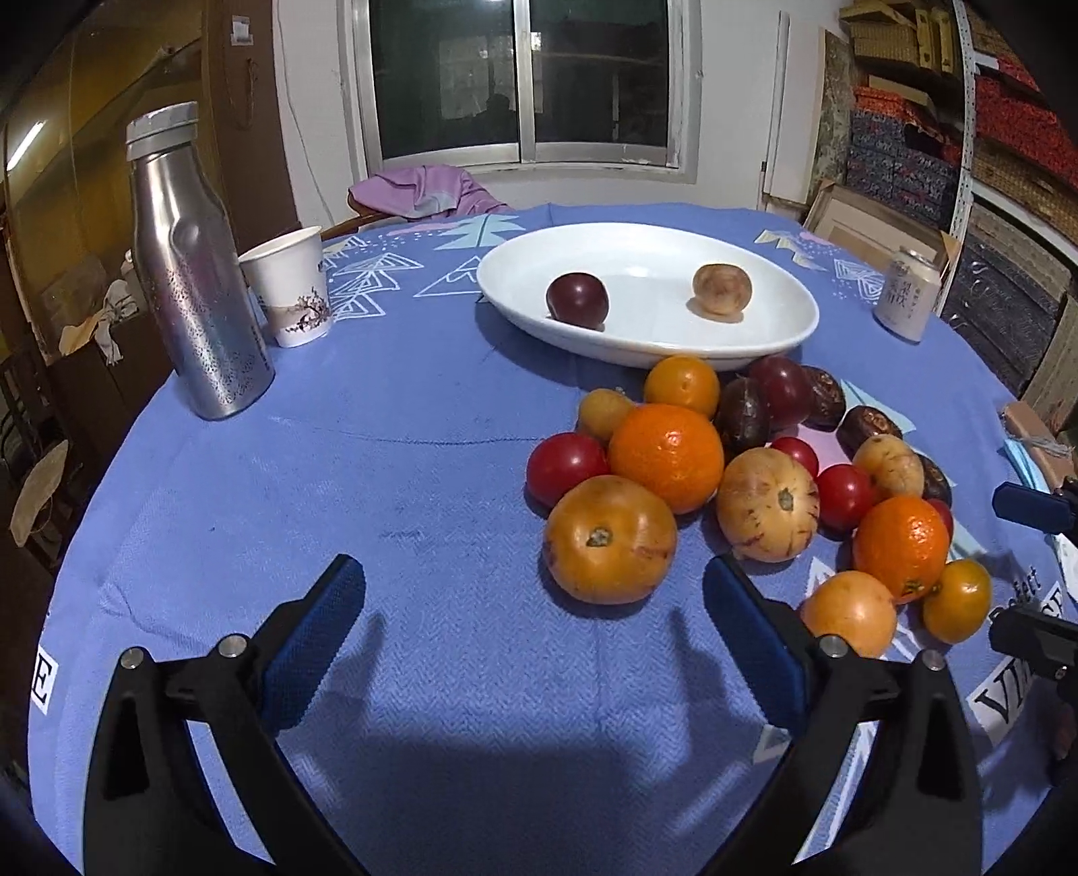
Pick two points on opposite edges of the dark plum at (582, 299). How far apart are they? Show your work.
Real size ≈ 3.9 cm
Opposite edges: (546, 291), (608, 306)
Apparent size = √((608 − 546)² + (306 − 291)²) = 64 px
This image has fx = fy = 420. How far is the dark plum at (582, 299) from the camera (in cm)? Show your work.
Distance = focal length × real size / apparent size = 420 × 3.9 / 64 = 25.6 cm
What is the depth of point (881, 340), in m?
0.286
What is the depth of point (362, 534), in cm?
16.4
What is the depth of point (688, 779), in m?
0.090
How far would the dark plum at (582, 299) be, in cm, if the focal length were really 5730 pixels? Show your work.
Distance = focal length × real size / apparent size = 5730 × 3.9 / 64 = 349.2 cm
